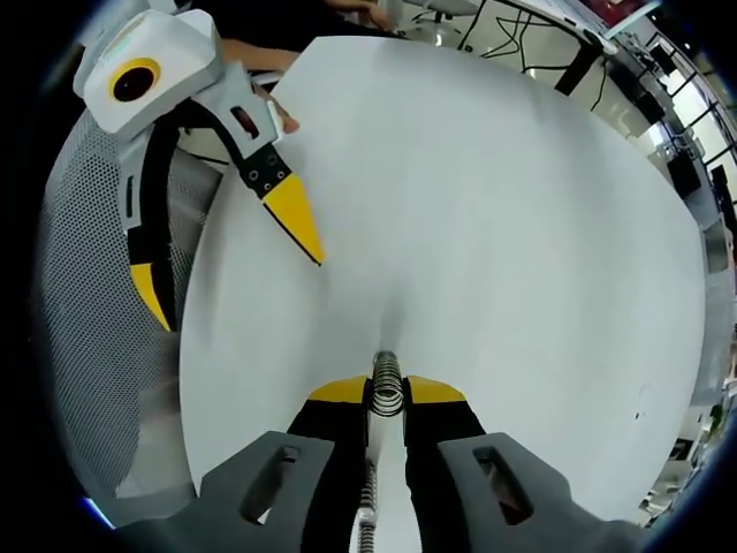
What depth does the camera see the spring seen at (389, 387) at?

Estimated at 10.6 centimeters.

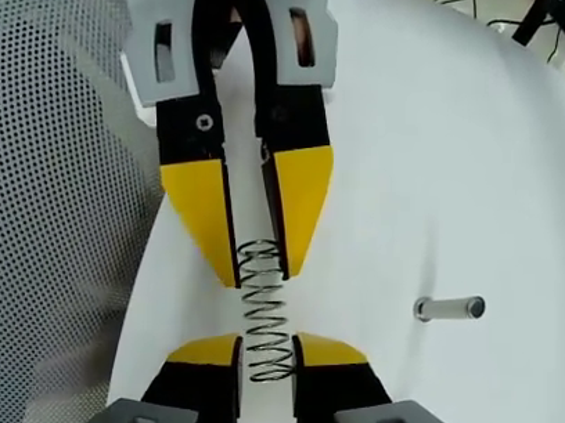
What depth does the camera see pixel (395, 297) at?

Estimated at 17.7 centimeters.

